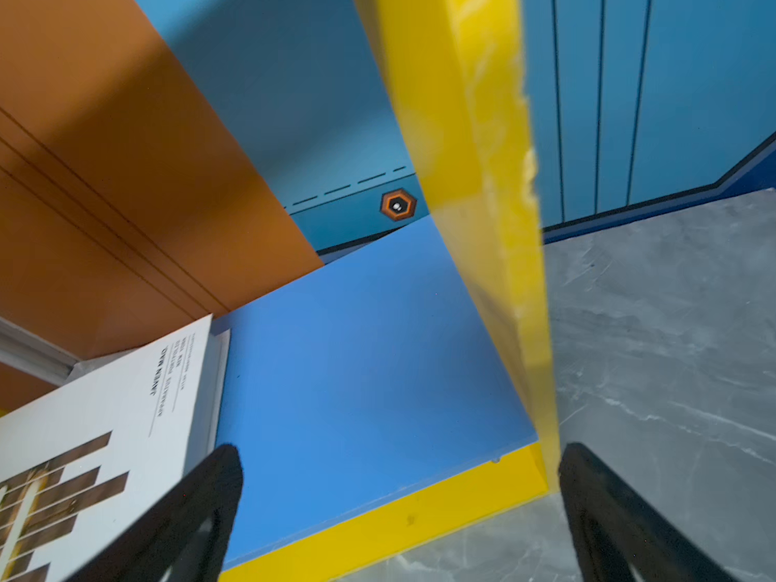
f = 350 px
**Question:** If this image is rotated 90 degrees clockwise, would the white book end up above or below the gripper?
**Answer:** above

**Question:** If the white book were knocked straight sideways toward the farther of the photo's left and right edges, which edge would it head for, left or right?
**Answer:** right

